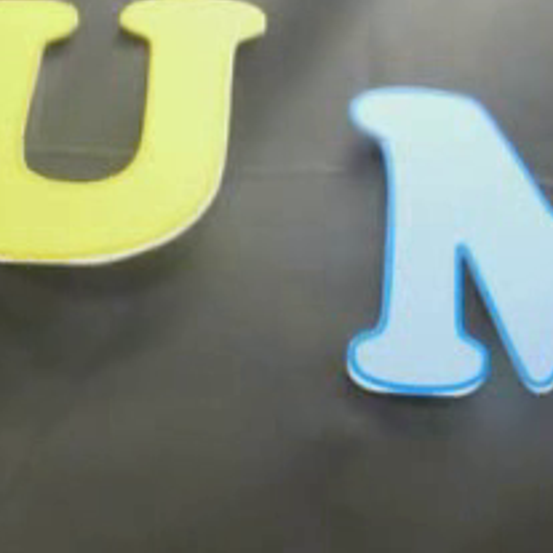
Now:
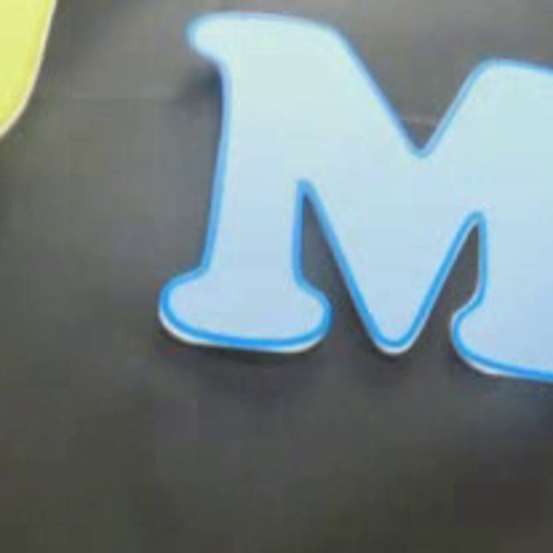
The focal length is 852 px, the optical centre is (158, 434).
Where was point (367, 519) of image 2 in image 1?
[523, 534]
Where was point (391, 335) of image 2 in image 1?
[539, 377]
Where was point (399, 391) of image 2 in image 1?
[546, 423]
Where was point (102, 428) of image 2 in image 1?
[304, 464]
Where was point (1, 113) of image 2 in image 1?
[200, 192]
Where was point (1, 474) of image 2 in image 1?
[220, 505]
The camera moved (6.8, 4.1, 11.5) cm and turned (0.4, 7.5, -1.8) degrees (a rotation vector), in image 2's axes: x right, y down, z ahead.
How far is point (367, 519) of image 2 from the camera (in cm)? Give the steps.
In image 1: (523, 534)
Lens distortion: too large to triangulate
Depth ≈ 61.1 cm
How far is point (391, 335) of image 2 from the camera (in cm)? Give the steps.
In image 1: (539, 377)
Lens distortion: too large to triangulate
Depth ≈ 63.0 cm
